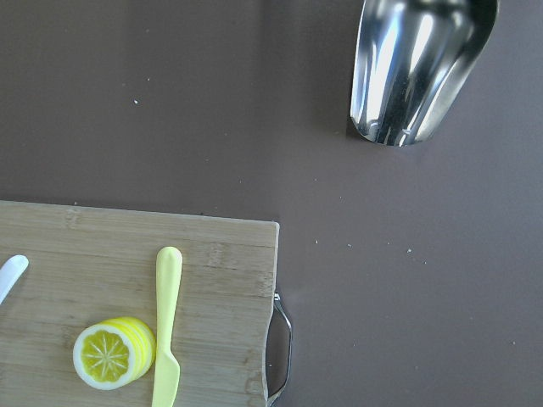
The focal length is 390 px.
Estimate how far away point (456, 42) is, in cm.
30.2
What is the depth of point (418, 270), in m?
0.340
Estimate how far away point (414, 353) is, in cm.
34.5
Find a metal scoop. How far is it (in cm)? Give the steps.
Location: (419, 47)
Endpoints: (355, 64), (467, 74)
Size in pixels = √((467 - 355)² + (74 - 64)²) = 112 px
True size ≈ 8.7 cm
Distance = focal length × true size / size in pixels = 390 × 8.7 / 112 = 30.3 cm
